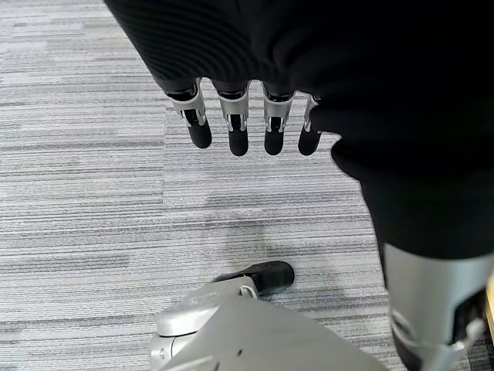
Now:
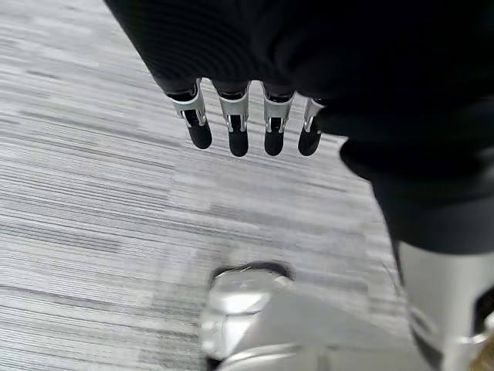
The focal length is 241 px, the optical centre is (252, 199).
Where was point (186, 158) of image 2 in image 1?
[171, 156]
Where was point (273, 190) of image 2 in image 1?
[269, 167]
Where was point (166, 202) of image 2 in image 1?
[162, 205]
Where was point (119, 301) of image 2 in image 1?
[140, 311]
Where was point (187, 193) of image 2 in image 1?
[182, 191]
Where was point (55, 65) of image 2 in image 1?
[17, 91]
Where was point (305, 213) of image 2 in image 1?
[307, 184]
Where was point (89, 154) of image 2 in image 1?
[74, 175]
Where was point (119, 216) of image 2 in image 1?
[119, 231]
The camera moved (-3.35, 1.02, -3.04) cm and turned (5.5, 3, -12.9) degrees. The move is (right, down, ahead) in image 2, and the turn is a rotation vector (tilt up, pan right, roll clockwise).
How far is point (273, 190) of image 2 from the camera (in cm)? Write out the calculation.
In image 1: (269, 167)
Lens distortion: small
Without the rotation = (269, 167) rotated by (-5.5, -3, 12.9) degrees = (260, 193)
Disparity in x = 260 - 273 = -13 px
Pixels from centre = 260 - 252 = 8 px
Depth = (focal length * move right - pixels from centre * move ahead) / disparity = (241 * (-3.35) - 8 * (-3.04)) / (-13) = (-807.35 - (-24.32)) / (-13) = -783.03 / (-13) = 60.2 cm
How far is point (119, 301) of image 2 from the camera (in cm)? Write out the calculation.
In image 1: (140, 311)
Lens distortion: small
Without the rotation = (140, 311) rotated by (-5.5, -3, 12.9) degrees = (92, 312)
Disparity in x = 92 - 119 = -27 px
Pixels from centre = 92 - 252 = -160 px
Depth = (focal length * move right - pixels from centre * move ahead) / disparity = (241 * (-3.35) - (-160) * (-3.04)) / (-27) = (-807.35 - 486.4) / (-27) = -1293.75 / (-27) = 47.9 cm
